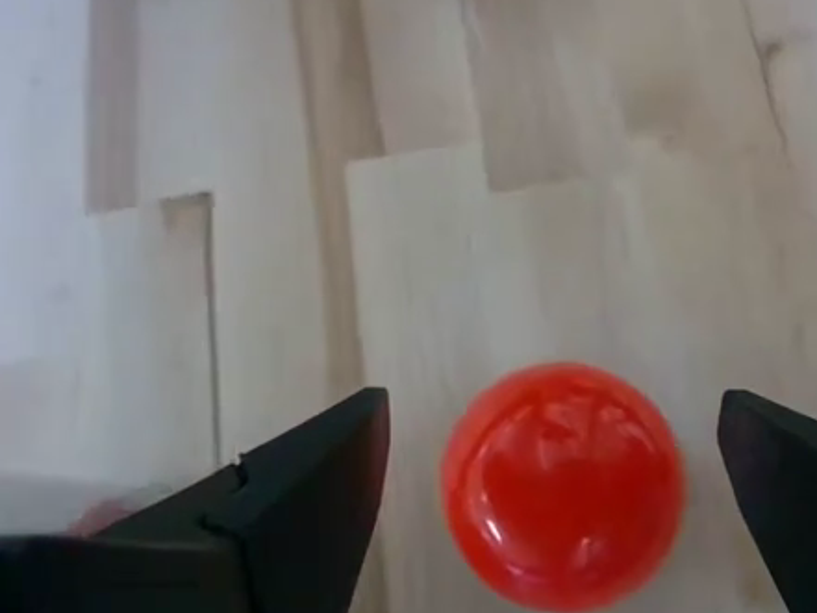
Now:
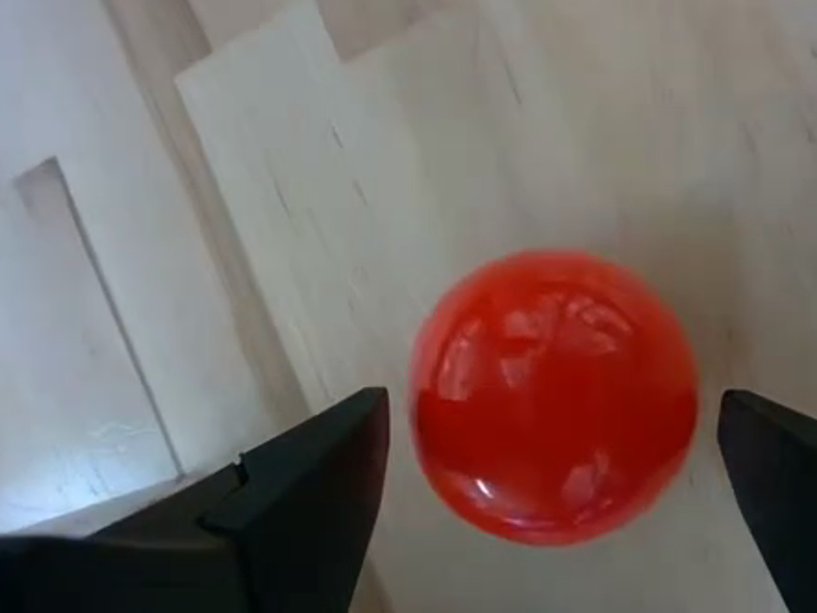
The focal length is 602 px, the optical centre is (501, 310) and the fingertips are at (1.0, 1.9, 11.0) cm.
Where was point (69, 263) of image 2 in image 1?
[185, 281]
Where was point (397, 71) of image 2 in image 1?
[534, 211]
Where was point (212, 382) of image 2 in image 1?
[285, 410]
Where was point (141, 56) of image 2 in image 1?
[322, 140]
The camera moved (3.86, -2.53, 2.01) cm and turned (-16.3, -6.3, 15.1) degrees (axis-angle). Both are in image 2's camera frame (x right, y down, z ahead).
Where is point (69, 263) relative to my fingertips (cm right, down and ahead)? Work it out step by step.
Same point in image 1: (185, 281)
Lens distortion: small
Corrected for the turn = (185, 281) rotated by (16.3, 6.3, -15.1) degrees = (236, 186)
Shift in x = 236 - 69 = 167 px
Pixels from centre = 236 - 501 = -265 px
Depth = (focal length * move right - pixels from centre * move ahead) / shift = (602 * 3.86 - (-265) * 2.01) / 167 = (2323.72 - (-532.65)) / 167 = 2856.37 / 167 = 17.1 cm
Right of the camera = (x - centre x) * depth / focal length = (69 - 501) * 17.1 / 602 = -12.3 cm
Down from the camera = (y - centre y) * depth / focal length = (263 - 310) * 17.1 / 602 = -1.3 cm
Offset = (right, down, depth) - fingertips = (-12.3, -1.3, 17.1) - (1.0, 1.9, 11.0) = (-13.3, -3.2, 6.1) cm
Between the fingers? no
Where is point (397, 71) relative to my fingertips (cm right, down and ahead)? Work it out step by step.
Same point in image 1: (534, 211)
Lens distortion: small
Corrected for the turn = (534, 211) rotated by (16.3, 6.3, -15.1) degrees = (553, 6)
Shift in x = 553 - 397 = 156 px
Pixels from centre = 553 - 501 = 52 px
Depth = (focal length * move right - pixels from centre * move ahead) / shift = (602 * 3.86 - 52 * 2.01) / 156 = (2323.72 - 104.52) / 156 = 2219.2 / 156 = 14.2 cm
Right of the camera = (x - centre x) * depth / focal length = (397 - 501) * 14.2 / 602 = -2.5 cm
Down from the camera = (y - centre y) * depth / focal length = (71 - 310) * 14.2 / 602 = -5.6 cm
Offset = (right, down, depth) - fingertips = (-2.5, -5.6, 14.2) - (1.0, 1.9, 11.0) = (-3.5, -7.5, 3.2) cm
Between the fingers? no
